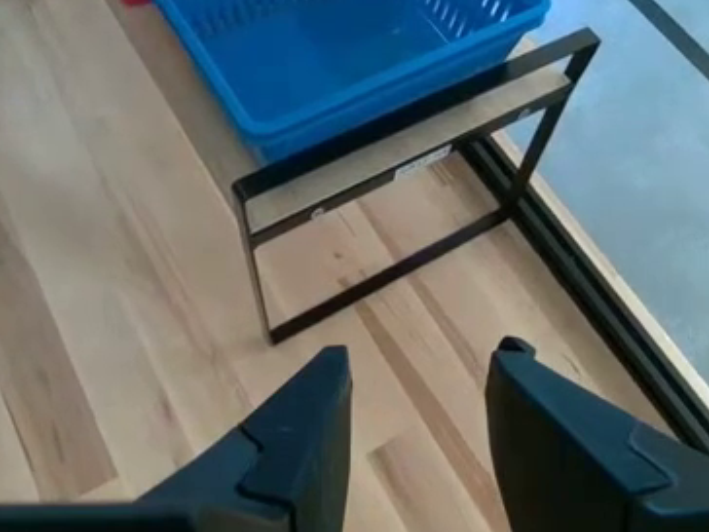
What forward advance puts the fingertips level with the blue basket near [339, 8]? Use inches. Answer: The fingertips would draw level with the blue basket near [339, 8] after a forward move of 11.2 in.
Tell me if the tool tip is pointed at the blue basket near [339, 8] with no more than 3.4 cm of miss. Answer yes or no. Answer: no
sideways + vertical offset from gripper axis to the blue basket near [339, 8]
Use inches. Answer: To line the gripper up with the blue basket near [339, 8] in its own frame, it should move 1.1 in to the left and 2.6 in up.
